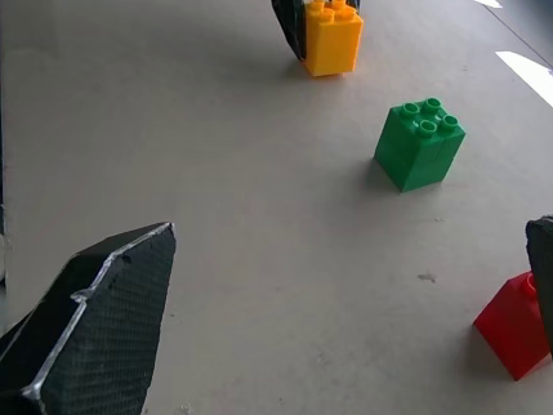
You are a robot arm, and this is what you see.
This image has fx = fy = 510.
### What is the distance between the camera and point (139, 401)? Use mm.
84 millimetres

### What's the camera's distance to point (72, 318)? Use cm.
6.6 centimetres

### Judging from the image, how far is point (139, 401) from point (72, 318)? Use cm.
2.5 centimetres

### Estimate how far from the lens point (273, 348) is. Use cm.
20.4 centimetres

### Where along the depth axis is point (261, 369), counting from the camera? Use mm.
198 millimetres

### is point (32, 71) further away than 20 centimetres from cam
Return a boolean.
True

